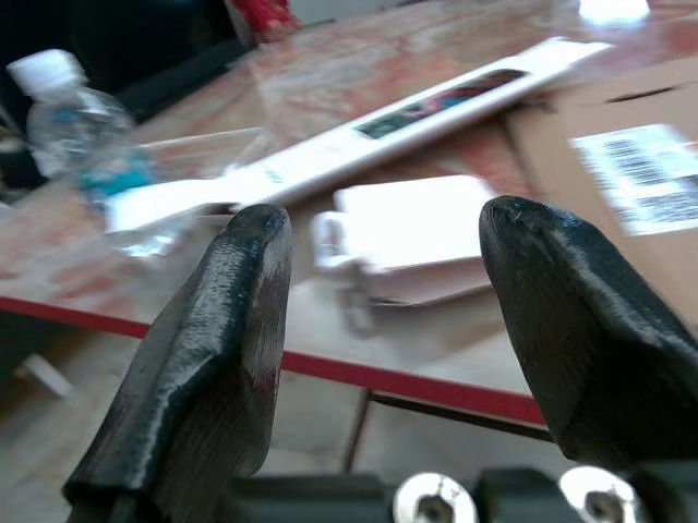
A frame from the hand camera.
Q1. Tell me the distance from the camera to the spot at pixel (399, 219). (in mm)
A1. approx. 211 mm

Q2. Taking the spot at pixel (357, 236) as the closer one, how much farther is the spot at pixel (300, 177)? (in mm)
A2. approx. 45 mm

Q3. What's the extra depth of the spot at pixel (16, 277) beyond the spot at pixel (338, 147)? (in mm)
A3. approx. 57 mm

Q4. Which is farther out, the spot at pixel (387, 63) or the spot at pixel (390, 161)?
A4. the spot at pixel (387, 63)

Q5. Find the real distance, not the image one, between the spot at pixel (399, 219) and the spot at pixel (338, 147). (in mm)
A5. approx. 98 mm

